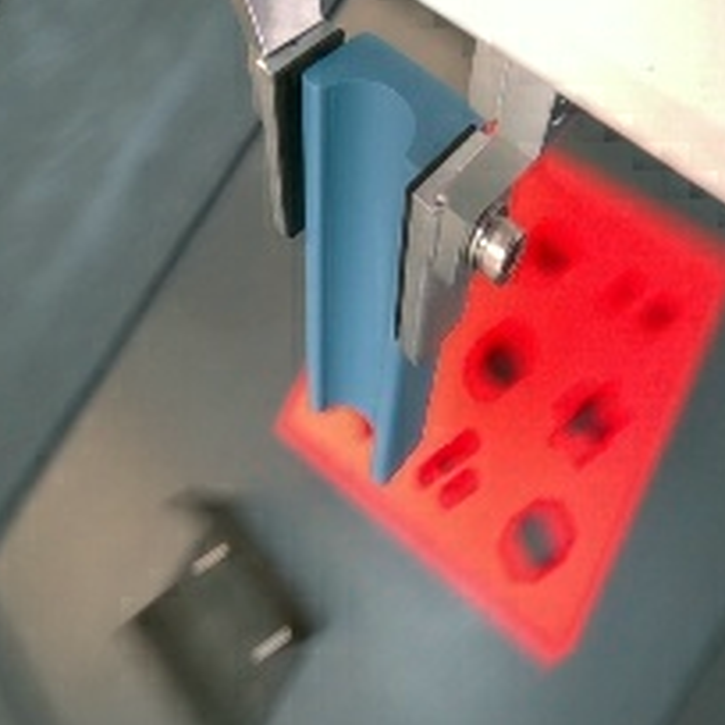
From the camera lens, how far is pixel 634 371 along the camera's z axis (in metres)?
0.376

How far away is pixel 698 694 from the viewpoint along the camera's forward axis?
1.211 feet

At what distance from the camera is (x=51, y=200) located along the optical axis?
486 millimetres

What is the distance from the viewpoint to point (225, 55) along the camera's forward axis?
1.691ft

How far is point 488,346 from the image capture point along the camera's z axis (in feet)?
1.353

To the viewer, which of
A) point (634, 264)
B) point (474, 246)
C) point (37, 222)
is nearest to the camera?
point (474, 246)

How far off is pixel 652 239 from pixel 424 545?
23.2 cm

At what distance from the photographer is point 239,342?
1.651 ft

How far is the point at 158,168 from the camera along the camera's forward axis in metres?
0.512

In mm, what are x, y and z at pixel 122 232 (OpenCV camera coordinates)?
(-225, -92, 511)

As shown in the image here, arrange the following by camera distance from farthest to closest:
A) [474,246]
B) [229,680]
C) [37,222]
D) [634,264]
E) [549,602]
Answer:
[37,222]
[229,680]
[634,264]
[549,602]
[474,246]

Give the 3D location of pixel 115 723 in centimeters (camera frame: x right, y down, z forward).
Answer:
(-21.3, 23.4, 46.4)

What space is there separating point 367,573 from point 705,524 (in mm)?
243

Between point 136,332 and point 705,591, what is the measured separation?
49.7 centimetres

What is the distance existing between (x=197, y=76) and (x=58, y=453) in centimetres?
30.3

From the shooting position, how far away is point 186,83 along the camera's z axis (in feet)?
1.664

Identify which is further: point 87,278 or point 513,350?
point 87,278

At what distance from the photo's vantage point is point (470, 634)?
1.360 feet

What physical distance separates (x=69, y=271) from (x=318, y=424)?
0.885 ft

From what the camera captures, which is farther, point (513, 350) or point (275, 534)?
point (275, 534)

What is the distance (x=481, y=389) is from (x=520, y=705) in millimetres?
173

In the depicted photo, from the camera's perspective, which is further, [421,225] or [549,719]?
[549,719]

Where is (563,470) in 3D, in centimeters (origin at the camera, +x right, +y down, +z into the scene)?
(13.4, 5.4, 37.4)
